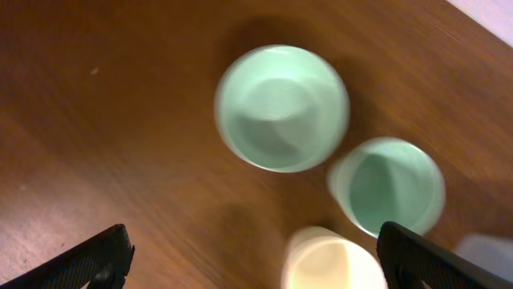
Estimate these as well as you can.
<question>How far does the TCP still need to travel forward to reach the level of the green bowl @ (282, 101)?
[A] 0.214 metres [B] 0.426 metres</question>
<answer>A</answer>
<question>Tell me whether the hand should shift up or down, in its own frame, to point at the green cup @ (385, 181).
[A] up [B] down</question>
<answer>B</answer>
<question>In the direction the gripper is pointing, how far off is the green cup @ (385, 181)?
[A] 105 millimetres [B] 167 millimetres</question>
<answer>B</answer>
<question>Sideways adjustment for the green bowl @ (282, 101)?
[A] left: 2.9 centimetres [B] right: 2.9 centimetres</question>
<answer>B</answer>
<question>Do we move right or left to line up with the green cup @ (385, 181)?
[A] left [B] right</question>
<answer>B</answer>
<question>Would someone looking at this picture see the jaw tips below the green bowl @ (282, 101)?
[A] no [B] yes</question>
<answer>B</answer>
